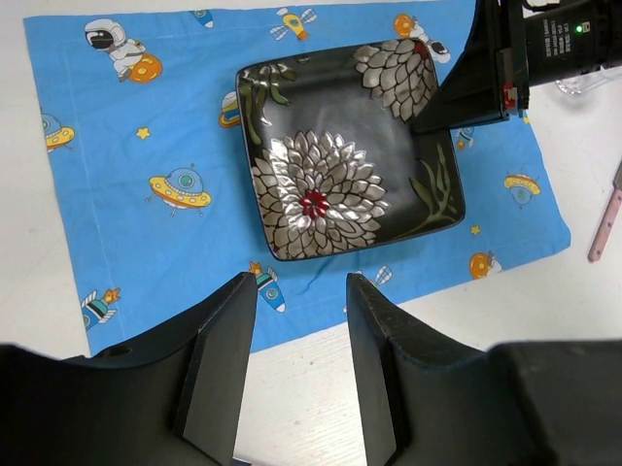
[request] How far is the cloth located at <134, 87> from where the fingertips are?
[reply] around 12.8 inches
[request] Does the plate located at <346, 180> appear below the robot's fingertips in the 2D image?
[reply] no
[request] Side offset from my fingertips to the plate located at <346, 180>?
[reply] 1.5 inches right
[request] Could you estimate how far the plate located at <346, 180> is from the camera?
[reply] around 14.5 inches
